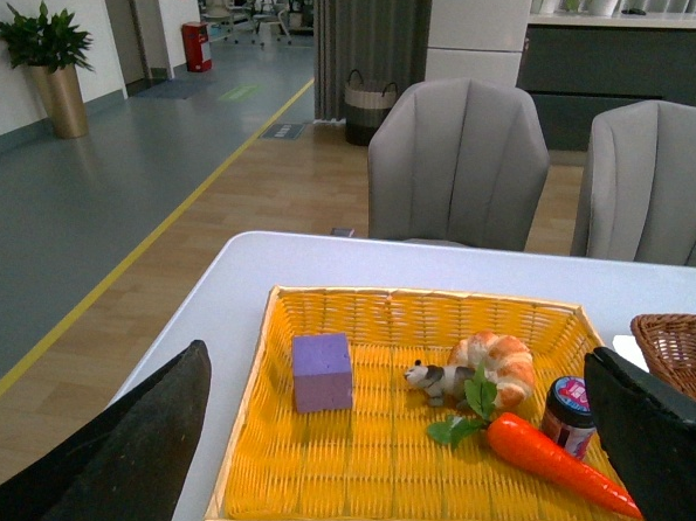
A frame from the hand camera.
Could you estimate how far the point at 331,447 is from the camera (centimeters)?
45.8 cm
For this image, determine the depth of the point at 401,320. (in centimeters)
58.0 cm
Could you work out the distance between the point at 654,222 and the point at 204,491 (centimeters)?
105.0 cm
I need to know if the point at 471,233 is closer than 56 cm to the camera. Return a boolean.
False
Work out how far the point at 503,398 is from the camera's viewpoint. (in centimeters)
47.6 cm
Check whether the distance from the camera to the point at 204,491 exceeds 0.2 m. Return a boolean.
True
